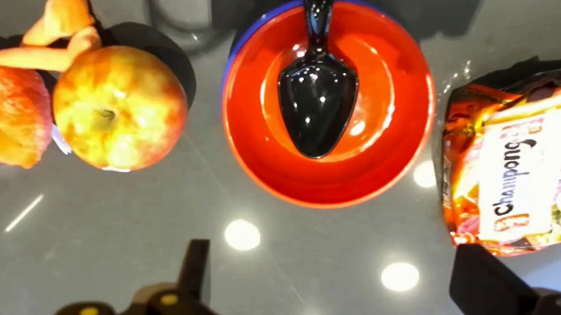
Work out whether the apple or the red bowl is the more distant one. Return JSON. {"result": "red bowl"}
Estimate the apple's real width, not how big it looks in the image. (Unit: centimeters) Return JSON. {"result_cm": 8}
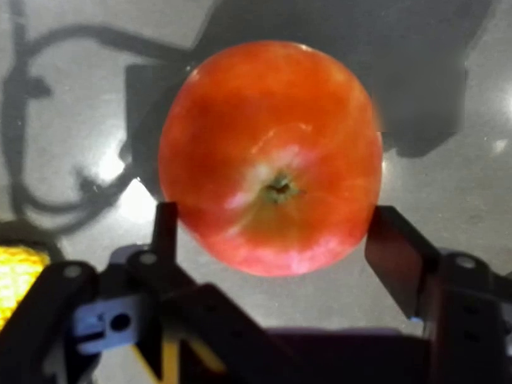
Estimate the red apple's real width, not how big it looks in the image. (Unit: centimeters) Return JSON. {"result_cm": 7}
